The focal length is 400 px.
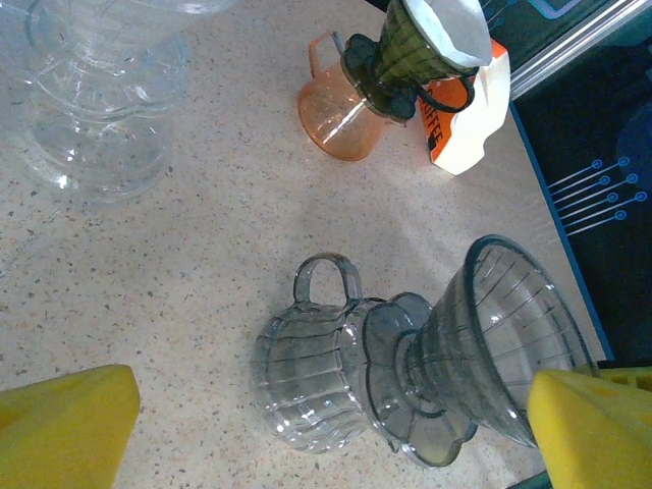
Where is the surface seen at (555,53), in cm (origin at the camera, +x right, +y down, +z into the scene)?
(47.8, -39.6, 81.5)

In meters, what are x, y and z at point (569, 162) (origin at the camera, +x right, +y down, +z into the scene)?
(0.495, -0.165, 0.798)

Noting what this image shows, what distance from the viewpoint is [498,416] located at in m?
0.147

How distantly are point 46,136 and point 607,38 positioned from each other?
948 mm

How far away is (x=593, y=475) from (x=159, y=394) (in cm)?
24.4

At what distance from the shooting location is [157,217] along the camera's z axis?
297mm

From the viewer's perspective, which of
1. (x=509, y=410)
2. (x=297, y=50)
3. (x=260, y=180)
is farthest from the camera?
(x=297, y=50)

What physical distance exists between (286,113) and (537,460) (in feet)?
1.579

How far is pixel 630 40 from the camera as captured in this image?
735 millimetres

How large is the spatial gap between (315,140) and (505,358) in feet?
0.949

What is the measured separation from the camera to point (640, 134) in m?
0.705

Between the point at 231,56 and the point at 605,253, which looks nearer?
the point at 231,56

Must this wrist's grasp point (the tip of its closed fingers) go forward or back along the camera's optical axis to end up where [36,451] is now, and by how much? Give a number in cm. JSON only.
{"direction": "back", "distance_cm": 2.9}

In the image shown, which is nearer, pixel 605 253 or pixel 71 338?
pixel 71 338

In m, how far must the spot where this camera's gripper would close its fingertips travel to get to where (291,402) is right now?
0.177

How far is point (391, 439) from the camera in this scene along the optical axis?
20.7 centimetres

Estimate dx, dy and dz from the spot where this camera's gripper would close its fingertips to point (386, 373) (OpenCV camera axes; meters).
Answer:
(0.031, 0.034, 0.117)

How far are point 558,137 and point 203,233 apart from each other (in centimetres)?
80.3

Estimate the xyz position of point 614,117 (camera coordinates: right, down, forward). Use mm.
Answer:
(545, -238, 740)

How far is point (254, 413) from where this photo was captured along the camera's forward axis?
283mm

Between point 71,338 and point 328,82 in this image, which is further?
point 328,82

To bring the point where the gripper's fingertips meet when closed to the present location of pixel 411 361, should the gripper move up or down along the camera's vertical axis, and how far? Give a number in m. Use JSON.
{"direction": "down", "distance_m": 0.029}

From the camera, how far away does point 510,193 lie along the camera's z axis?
0.689 m

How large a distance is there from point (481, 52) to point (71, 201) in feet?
1.100

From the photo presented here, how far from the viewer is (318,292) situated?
0.358m

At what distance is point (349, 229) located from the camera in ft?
1.361

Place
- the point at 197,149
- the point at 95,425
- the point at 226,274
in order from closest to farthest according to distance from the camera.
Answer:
the point at 95,425 → the point at 226,274 → the point at 197,149
